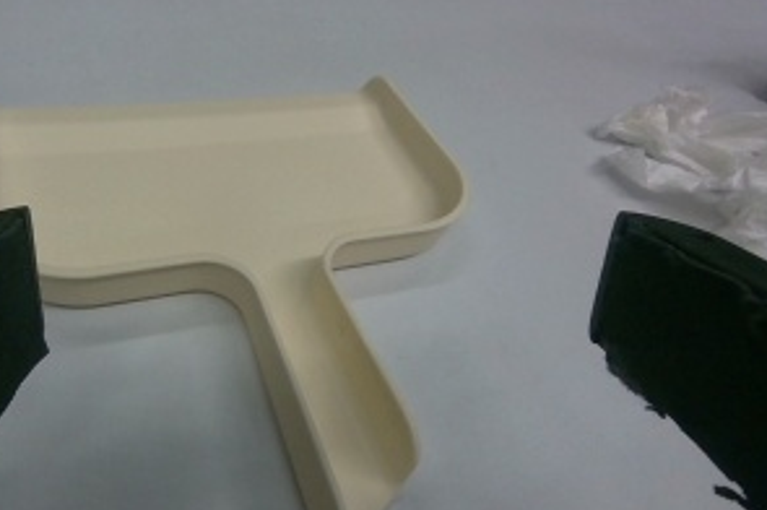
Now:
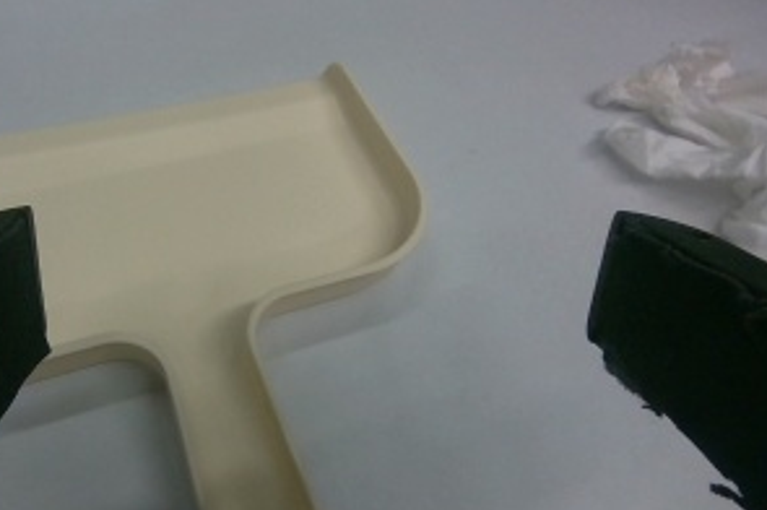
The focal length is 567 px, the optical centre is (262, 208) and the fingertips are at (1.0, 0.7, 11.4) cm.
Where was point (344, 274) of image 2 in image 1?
[399, 229]
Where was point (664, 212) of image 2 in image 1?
[664, 214]
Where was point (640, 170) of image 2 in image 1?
[641, 185]
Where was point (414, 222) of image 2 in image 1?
[457, 199]
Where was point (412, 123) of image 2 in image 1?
[441, 134]
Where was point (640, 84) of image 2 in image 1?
[635, 119]
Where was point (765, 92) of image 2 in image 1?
[739, 133]
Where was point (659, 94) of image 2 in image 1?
[651, 129]
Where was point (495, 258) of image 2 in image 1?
[521, 243]
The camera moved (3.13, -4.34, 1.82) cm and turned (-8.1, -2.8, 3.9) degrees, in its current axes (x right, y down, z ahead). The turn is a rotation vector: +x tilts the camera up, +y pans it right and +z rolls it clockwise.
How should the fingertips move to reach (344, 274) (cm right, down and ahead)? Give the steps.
In image 1: (399, 229)
Lens distortion: small
Without the rotation = (399, 229) rotated by (8.1, 2.8, -3.9) degrees = (428, 138)
Disparity in y = 138 - 274 = -136 px
Pixels from centre = 138 - 208 = -70 px
Depth = (focal length * move down - pixels from centre * move ahead) / disparity = (567 * (-4.34) - (-70) * 1.82) / (-136) = (-2460.78 - (-127.4)) / (-136) = -2333.38 / (-136) = 17.2 cm
Right of the camera = (x - centre x) * depth / focal length = (344 - 262) * 17.2 / 567 = 2.5 cm
Down from the camera = (y - centre y) * depth / focal length = (274 - 208) * 17.2 / 567 = 2.0 cm
Offset = (right, down, depth) - fingertips = (2.5, 2.0, 17.2) - (1.0, 0.7, 11.4) = (1.5, 1.3, 5.8) cm
Is that point where the fingertips would close? no
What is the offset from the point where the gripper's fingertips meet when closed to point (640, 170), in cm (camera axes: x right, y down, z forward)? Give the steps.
In image 1: (641, 185)
Lens distortion: small
Without the rotation = (641, 185) rotated by (8.1, 2.8, -3.9) degrees = (685, 73)
Disparity in y = 73 - 170 = -97 px
Pixels from centre = 73 - 208 = -135 px
Depth = (focal length * move down - pixels from centre * move ahead) / disparity = (567 * (-4.34) - (-135) * 1.82) / (-97) = (-2460.78 - (-245.7)) / (-97) = -2215.08 / (-97) = 22.8 cm
Right of the camera ≈ 15.4 cm
Down from the camera ≈ -1.6 cm
Offset = (right, down, depth) - fingertips = (15.4, -1.6, 22.8) - (1.0, 0.7, 11.4) = (14.4, -2.3, 11.4) cm
Is that point where the fingertips would close? no
